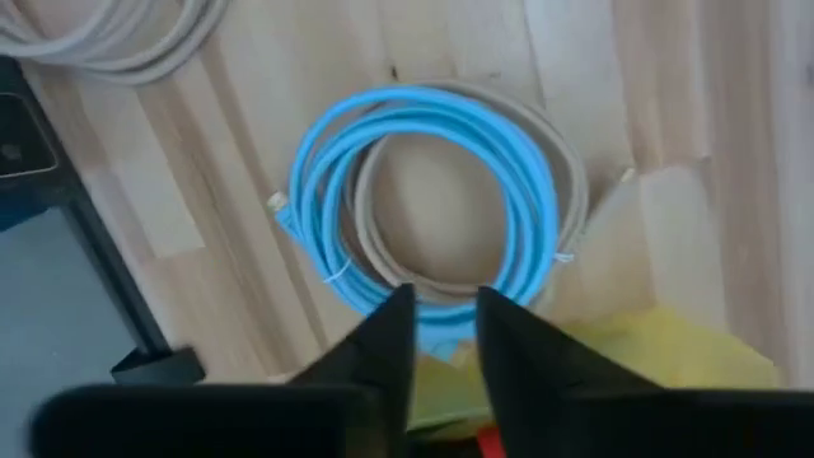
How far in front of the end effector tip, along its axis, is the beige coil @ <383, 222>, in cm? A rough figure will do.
14 cm
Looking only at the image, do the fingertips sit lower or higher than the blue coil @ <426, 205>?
lower
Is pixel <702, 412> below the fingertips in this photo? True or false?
true
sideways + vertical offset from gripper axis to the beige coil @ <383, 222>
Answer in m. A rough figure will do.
left by 0.03 m, down by 0.03 m
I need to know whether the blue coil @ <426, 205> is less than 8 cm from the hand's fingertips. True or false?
false
